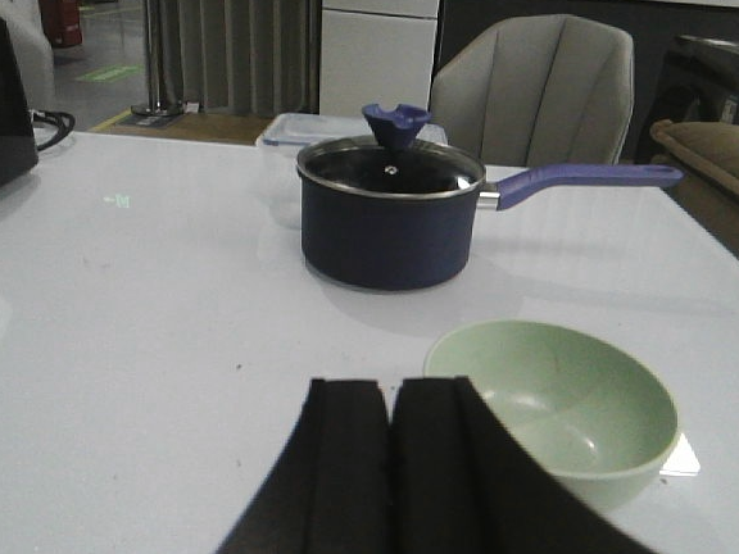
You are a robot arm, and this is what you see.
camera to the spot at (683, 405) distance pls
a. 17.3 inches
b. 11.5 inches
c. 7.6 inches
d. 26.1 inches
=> a.
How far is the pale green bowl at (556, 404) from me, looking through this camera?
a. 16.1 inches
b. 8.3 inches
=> a.
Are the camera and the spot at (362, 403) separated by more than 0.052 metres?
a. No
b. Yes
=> b.
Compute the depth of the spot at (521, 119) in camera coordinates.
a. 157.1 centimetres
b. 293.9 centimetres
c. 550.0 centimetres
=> a.
